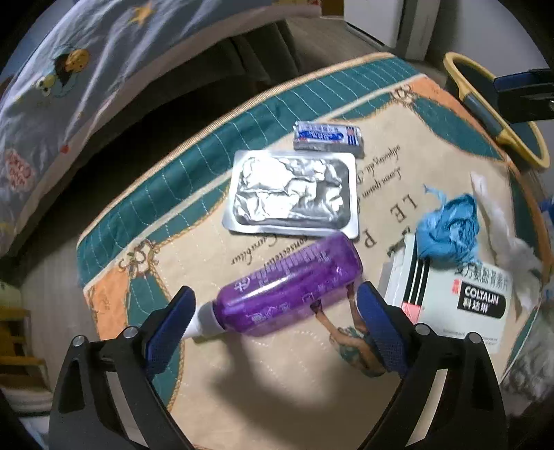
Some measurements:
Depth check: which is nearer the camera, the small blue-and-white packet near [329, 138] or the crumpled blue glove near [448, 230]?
It looks like the crumpled blue glove is nearer.
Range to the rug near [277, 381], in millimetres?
About 118 millimetres from the camera.
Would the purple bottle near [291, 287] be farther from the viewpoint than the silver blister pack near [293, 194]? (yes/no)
no
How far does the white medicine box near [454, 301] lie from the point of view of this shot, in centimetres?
Maybe 10.0 centimetres.
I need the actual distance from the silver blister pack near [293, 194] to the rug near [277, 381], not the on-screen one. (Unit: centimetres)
13.1 centimetres
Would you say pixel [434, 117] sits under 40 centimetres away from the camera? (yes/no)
yes
